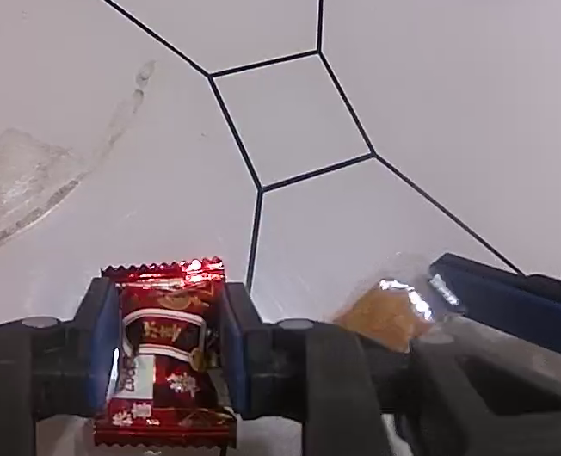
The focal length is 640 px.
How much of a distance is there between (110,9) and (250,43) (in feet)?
0.170

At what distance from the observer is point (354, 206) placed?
0.210 m

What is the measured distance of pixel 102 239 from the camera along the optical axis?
18.2 centimetres

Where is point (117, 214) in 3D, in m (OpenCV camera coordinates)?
(-0.048, -0.004, 0.186)

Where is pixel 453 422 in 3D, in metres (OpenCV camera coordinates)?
(0.023, 0.025, 0.078)

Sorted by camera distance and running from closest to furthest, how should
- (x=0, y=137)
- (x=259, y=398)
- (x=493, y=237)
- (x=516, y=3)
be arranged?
1. (x=259, y=398)
2. (x=0, y=137)
3. (x=493, y=237)
4. (x=516, y=3)

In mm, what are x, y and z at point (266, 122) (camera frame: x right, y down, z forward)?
(-5, -35, 213)

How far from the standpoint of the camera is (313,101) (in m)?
0.221

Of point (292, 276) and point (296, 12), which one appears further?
point (296, 12)

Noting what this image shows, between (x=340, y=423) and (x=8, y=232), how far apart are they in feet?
0.429

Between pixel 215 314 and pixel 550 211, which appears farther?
pixel 550 211

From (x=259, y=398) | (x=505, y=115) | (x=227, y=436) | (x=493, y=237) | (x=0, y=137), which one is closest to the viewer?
(x=259, y=398)

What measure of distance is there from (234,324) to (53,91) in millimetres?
115

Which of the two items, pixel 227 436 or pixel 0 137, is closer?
pixel 227 436

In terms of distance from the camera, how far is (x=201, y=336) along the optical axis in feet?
0.497

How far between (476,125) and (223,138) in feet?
0.332

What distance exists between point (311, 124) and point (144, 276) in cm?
9.0

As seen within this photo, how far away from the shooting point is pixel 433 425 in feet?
0.282

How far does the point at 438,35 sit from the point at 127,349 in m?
0.181

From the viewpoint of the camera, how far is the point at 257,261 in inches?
7.64

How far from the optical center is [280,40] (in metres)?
0.227

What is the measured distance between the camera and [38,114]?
19.0 centimetres

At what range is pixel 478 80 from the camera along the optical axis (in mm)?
249
